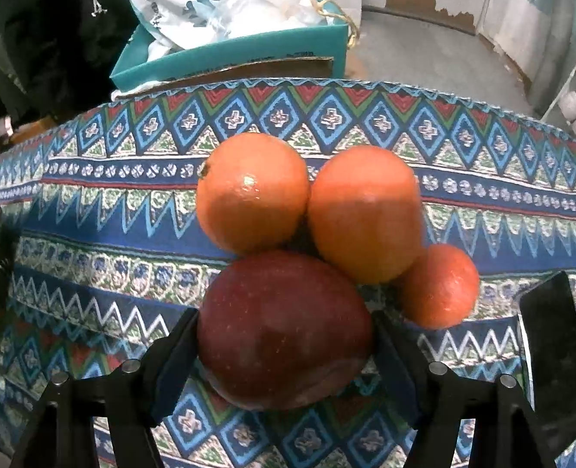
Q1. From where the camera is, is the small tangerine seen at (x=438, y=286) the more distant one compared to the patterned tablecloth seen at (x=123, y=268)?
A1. no

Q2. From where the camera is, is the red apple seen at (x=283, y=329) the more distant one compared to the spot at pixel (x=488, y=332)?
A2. no

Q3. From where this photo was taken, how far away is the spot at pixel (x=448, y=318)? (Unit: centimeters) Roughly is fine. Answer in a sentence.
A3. The spot at pixel (x=448, y=318) sits 11 centimeters from the camera.

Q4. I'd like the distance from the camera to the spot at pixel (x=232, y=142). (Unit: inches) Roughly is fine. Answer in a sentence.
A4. From where the picture was taken, the spot at pixel (x=232, y=142) is about 5 inches away.

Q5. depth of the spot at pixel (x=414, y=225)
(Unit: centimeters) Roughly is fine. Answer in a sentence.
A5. Relative to the camera, the spot at pixel (x=414, y=225) sits at a depth of 10 centimeters.

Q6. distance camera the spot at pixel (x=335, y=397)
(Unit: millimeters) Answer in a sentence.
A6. The z-distance from the camera to the spot at pixel (x=335, y=397) is 128 millimeters.

